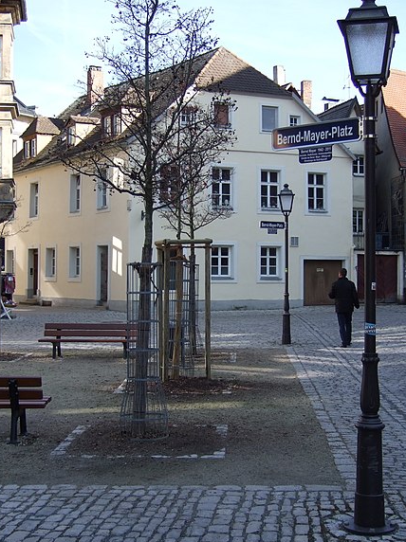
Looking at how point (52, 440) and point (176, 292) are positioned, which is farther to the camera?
point (176, 292)

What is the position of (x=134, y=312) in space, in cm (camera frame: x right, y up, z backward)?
(-78, -47, -859)

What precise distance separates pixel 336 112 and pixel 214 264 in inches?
528

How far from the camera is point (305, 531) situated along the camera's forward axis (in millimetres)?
5257

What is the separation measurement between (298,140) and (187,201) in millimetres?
15917

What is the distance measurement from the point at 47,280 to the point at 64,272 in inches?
75.8

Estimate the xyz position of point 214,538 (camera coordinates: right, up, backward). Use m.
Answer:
(0.08, -1.80, -5.14)

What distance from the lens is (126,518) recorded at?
5.57m

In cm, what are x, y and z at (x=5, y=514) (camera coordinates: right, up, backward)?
(-148, -182, -570)

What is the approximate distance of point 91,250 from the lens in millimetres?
35672

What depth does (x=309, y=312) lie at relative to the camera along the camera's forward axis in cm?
3231

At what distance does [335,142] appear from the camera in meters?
6.91

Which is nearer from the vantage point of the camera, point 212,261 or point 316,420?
point 316,420

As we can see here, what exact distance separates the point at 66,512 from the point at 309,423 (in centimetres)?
396

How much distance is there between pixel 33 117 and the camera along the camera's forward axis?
42607mm

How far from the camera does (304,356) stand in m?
15.8

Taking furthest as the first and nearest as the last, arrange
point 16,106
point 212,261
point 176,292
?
point 212,261 → point 16,106 → point 176,292

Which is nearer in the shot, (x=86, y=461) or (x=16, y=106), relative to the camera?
(x=86, y=461)

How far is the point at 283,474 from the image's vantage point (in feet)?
22.0

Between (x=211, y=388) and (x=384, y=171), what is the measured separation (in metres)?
30.9

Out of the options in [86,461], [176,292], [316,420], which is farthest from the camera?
[176,292]

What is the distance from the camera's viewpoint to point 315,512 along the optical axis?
565 cm

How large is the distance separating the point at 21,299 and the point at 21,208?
202 inches
